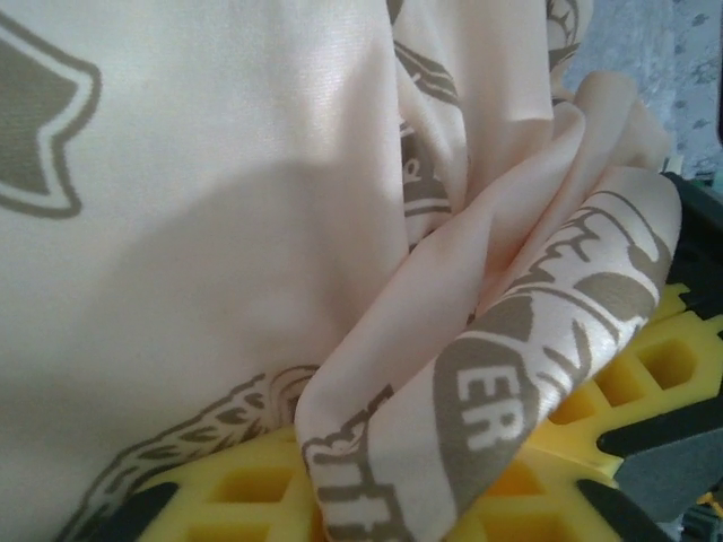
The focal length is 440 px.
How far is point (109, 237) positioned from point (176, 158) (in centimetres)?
1.5

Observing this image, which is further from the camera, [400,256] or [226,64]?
[400,256]

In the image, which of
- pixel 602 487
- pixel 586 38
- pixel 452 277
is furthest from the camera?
pixel 586 38

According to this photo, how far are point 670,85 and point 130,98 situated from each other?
50.9 centimetres

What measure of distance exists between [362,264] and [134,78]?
0.048m

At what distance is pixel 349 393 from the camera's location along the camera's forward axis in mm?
75

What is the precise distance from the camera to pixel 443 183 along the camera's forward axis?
10.3 cm

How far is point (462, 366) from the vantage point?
6.4 cm

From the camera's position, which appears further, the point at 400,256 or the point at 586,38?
the point at 586,38

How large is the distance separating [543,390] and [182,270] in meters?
0.056

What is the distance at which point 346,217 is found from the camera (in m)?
0.085

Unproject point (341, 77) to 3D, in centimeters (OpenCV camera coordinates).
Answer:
(-0.4, -3.3, 7.6)

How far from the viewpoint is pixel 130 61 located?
2.38 inches

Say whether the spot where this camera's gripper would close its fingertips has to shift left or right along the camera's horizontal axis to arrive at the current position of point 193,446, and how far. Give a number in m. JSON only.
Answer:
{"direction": "left", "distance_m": 0.030}

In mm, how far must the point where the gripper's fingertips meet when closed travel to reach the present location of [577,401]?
45

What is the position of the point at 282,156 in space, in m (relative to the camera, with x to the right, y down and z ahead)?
(-0.014, -0.020, 0.076)

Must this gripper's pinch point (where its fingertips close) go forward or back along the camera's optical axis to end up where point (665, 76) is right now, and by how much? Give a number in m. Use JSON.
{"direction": "forward", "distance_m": 0.310}

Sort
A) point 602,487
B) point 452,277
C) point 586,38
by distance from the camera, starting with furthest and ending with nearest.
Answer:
point 586,38 > point 452,277 > point 602,487

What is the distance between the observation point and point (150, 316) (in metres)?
0.065

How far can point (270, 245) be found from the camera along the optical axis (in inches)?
3.09

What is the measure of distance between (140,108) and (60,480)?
5.3 centimetres

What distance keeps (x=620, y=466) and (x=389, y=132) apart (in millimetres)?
77

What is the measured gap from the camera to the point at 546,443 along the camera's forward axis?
0.090 m

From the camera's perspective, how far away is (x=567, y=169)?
10.9 centimetres

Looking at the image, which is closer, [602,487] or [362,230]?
[602,487]

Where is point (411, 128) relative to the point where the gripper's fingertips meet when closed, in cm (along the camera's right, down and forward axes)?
(0.8, -6.6, 0.3)

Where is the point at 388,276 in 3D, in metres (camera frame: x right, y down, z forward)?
(0.004, 0.001, 0.089)
